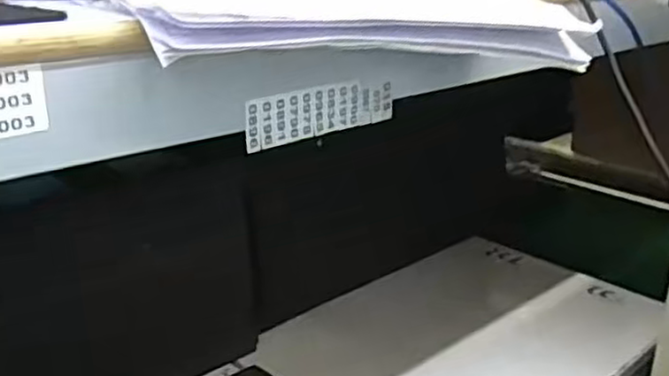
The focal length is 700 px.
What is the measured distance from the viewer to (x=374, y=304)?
822 mm

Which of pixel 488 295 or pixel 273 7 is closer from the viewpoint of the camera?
pixel 273 7

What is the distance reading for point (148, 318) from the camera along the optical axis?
799 millimetres

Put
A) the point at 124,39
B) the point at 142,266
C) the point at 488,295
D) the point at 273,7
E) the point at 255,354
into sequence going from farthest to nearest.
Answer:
the point at 488,295 > the point at 142,266 > the point at 255,354 > the point at 273,7 > the point at 124,39

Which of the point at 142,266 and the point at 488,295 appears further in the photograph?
the point at 488,295

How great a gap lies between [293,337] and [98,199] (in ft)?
0.90

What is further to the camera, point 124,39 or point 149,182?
point 149,182

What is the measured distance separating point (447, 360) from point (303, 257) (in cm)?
18.7

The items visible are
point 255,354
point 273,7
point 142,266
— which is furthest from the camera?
point 142,266

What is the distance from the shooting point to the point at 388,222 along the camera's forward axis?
929 millimetres

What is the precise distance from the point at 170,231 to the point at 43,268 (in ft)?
0.51

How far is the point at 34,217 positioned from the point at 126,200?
0.11 meters

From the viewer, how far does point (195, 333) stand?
0.82 metres

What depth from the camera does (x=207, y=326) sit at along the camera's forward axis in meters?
0.83

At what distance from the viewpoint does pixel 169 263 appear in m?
0.82

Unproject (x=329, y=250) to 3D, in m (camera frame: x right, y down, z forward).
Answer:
(-0.009, 0.072, 0.814)

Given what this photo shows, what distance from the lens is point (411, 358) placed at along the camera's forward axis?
80.4 centimetres

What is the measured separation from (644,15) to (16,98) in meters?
0.50

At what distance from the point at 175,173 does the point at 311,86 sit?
1.536ft

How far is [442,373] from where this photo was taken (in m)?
0.70

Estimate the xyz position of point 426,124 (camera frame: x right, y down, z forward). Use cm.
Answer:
(12.3, -8.8, 97.0)

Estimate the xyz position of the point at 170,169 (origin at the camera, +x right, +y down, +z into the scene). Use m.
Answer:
(-0.201, -0.023, 0.828)

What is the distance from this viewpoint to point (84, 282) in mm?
768
